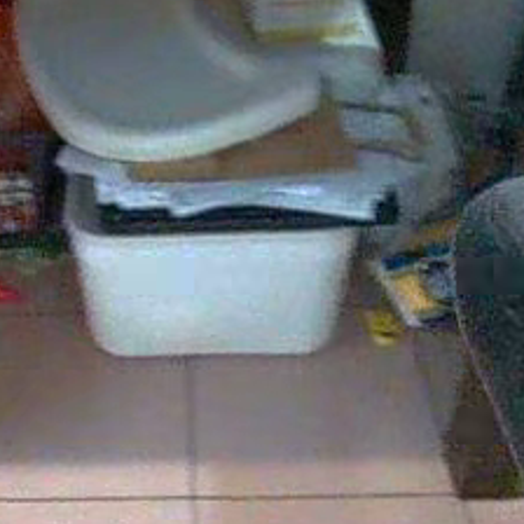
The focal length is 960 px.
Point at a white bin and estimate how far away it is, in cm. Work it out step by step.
Position in the image: (174, 293)
Edges: (77, 261), (339, 311)
Size in pixels = √((339 − 77)² + (311 − 261)²) = 267 px
Physical size ≈ 30.2 cm
Depth = focal length × physical size ÷ size in pixels = 960 × 30.2 ÷ 267 = 108.6 cm
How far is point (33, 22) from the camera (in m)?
1.159
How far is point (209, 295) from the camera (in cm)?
105.3
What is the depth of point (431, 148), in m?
1.101
